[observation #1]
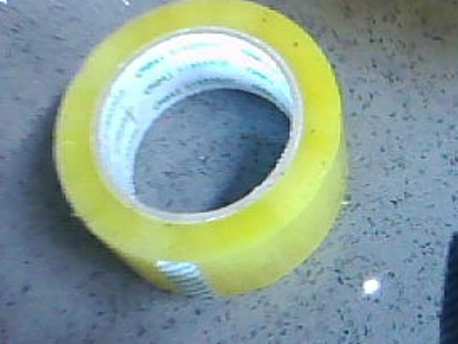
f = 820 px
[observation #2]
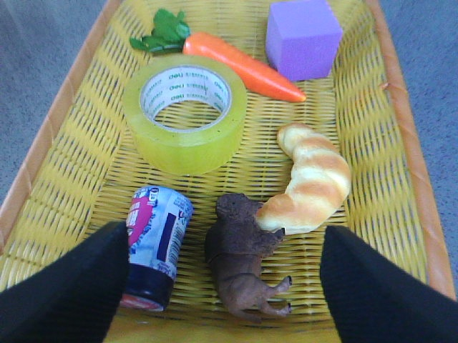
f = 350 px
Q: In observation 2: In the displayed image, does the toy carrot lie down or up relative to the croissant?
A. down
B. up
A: B
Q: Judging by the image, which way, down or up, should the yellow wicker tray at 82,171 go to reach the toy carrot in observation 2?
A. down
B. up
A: B
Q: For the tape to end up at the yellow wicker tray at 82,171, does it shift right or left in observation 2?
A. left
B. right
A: A
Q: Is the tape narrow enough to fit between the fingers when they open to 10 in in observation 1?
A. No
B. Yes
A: B
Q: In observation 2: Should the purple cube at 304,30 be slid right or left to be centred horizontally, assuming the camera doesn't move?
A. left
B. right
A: A
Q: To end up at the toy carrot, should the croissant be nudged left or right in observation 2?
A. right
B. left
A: B
